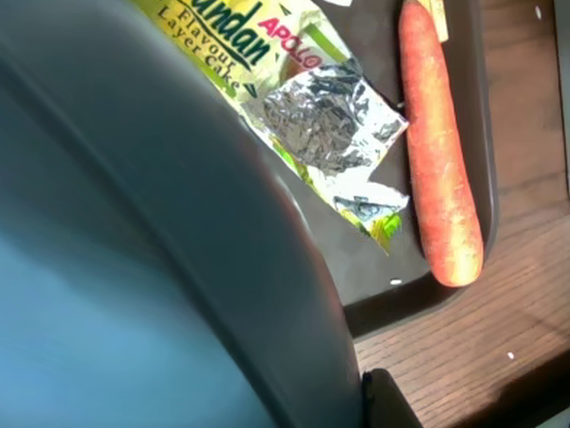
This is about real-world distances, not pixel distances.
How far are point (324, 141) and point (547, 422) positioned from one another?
225 mm

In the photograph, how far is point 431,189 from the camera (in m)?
0.211

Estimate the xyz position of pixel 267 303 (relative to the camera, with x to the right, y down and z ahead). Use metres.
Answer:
(-0.002, 0.012, 0.063)

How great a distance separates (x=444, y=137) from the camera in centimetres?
20.6

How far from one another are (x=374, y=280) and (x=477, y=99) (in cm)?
10.3

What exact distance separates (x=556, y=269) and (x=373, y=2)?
0.195 meters

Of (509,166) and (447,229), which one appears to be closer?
(447,229)

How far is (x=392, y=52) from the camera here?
21.3 centimetres

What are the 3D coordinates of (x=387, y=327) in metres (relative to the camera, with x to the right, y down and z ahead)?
(0.051, 0.056, 0.228)

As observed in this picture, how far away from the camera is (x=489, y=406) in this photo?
11.10 inches

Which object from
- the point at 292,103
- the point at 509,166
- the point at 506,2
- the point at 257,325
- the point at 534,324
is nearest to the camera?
the point at 257,325

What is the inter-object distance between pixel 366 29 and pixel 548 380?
255 mm

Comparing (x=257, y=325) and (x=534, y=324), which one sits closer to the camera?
(x=257, y=325)

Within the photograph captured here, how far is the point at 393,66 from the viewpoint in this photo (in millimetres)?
215

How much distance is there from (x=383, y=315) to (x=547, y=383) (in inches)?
6.00

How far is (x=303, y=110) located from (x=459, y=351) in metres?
0.170

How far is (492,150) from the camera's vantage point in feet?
0.733

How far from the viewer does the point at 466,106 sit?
220 mm

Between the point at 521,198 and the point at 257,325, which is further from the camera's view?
the point at 521,198

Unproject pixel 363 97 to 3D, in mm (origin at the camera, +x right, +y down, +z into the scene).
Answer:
(34, -50, 203)

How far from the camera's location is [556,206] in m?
0.264

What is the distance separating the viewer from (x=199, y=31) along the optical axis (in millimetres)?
190

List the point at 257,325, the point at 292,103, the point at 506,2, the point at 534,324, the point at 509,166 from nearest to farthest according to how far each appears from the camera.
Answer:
the point at 257,325 < the point at 292,103 < the point at 506,2 < the point at 509,166 < the point at 534,324
